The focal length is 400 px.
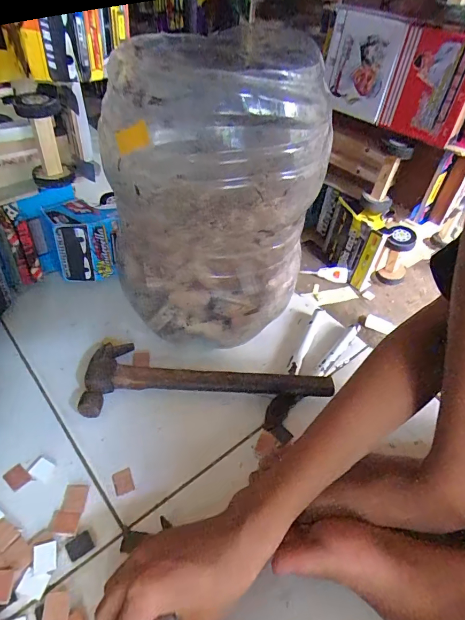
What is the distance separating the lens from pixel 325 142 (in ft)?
1.281

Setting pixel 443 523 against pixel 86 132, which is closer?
pixel 443 523

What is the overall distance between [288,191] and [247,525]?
291mm

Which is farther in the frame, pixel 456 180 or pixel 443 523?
pixel 456 180

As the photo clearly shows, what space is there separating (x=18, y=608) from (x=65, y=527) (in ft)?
0.216

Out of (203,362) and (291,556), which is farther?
(203,362)

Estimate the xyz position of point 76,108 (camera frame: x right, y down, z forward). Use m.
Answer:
(-0.189, -0.244, 0.484)

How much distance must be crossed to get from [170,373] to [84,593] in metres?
0.227

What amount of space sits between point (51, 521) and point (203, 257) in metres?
0.297

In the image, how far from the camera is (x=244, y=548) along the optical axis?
1.028 feet

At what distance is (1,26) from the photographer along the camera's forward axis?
40.0 cm

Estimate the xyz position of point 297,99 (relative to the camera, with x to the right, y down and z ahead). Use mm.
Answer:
(56, -181, 341)

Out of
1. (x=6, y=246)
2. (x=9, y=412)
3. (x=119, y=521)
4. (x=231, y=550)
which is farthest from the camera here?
(x=6, y=246)

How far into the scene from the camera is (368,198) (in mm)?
797

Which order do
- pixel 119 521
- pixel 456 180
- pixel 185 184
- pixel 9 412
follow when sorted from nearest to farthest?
pixel 185 184 → pixel 119 521 → pixel 9 412 → pixel 456 180

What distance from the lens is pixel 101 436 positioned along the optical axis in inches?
17.62

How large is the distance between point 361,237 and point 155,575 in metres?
0.702

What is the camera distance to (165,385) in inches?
19.09

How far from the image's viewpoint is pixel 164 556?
308mm

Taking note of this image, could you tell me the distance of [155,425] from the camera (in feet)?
1.513

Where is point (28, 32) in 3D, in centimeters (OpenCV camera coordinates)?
(-19.7, -26.8, 38.4)

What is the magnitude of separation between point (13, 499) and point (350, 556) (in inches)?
12.72

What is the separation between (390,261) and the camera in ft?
2.773
